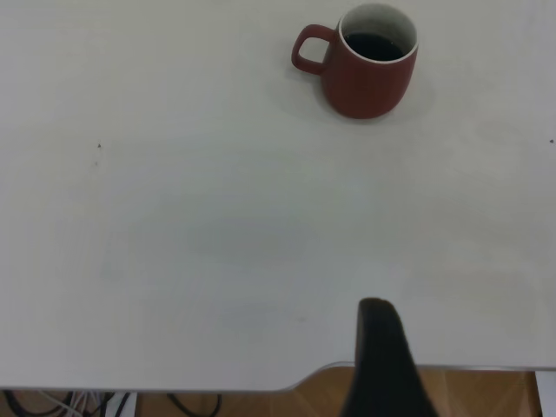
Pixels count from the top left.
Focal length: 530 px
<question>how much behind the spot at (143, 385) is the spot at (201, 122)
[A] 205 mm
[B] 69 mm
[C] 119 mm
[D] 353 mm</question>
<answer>C</answer>
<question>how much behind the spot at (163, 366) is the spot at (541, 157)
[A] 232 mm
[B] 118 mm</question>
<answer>B</answer>
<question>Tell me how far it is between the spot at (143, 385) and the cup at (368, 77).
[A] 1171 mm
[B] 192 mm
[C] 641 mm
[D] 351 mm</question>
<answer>D</answer>
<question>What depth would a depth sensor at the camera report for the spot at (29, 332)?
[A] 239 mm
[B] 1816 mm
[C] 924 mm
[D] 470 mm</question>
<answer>D</answer>
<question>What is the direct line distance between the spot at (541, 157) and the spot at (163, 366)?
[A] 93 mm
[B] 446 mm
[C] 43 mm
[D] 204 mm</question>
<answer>B</answer>
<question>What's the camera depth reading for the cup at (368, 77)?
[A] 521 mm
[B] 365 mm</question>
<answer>A</answer>
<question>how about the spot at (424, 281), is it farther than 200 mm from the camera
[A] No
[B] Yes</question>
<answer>B</answer>
